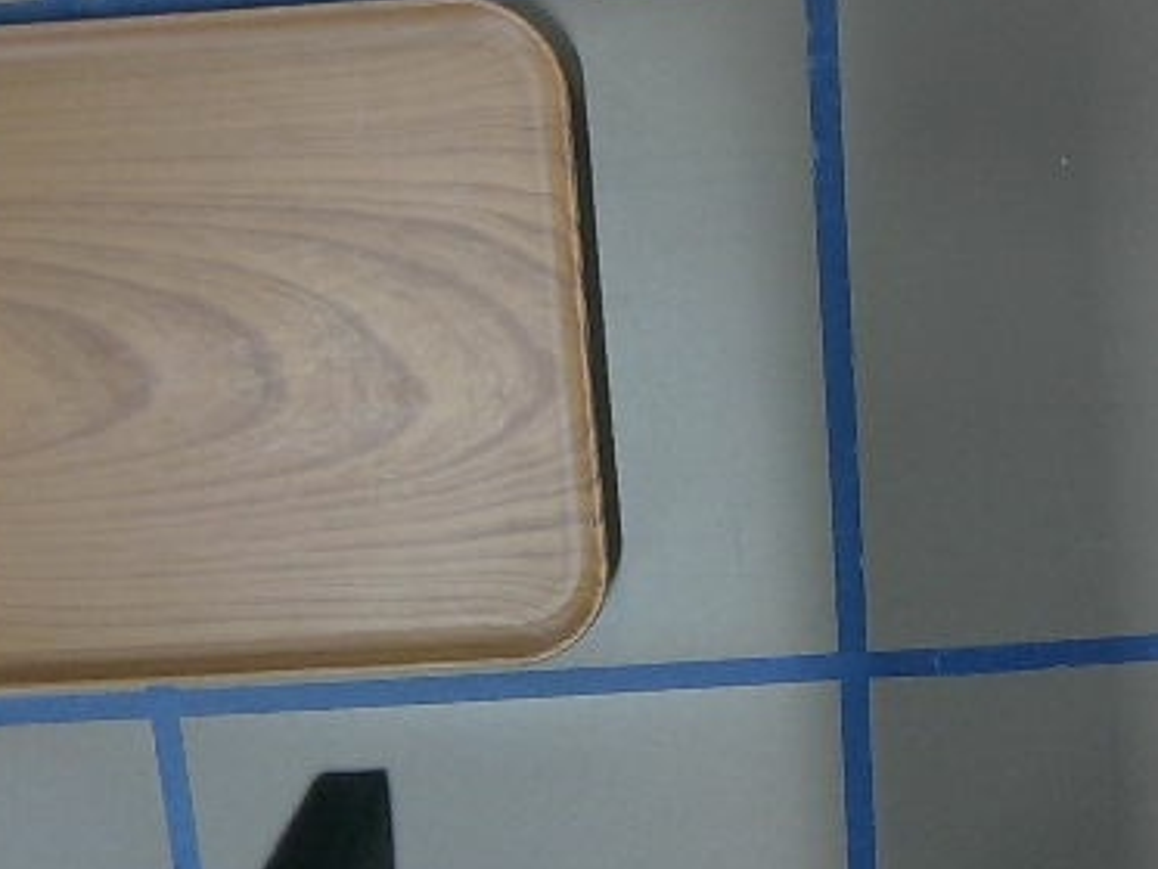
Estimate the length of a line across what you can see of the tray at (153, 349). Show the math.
Physical span ~ 22.4 cm
Edge pixels: (131, 24), (163, 675)
Span in the image = sqrt((163 - 131)**2 + (675 - 24)**2) = 652 px
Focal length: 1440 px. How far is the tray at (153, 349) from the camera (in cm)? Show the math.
Depth = focal length * physical span / span in the image = 1440 * 22.4 / 652 = 49.5 cm
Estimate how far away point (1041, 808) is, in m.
0.508
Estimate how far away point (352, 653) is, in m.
0.499
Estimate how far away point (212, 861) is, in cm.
51.7
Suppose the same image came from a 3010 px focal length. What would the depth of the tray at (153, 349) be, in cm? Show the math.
Depth = focal length * physical span / span in the image = 3010 * 22.4 / 652 = 103.4 cm
